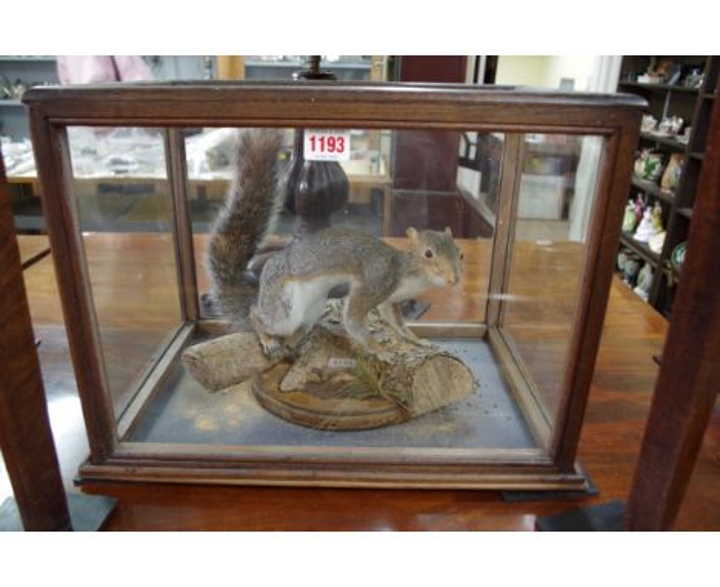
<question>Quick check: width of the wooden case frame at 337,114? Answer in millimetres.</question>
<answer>I'd say 442 millimetres.</answer>
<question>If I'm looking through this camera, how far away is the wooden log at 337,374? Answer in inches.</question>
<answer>Depth: 35 inches.</answer>
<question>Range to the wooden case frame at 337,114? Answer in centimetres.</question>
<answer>I'd estimate 67 centimetres.</answer>
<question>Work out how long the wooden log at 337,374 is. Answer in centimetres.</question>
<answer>I'd say 28 centimetres.</answer>
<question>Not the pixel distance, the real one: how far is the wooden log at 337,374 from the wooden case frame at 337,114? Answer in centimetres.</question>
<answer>About 30 centimetres apart.</answer>
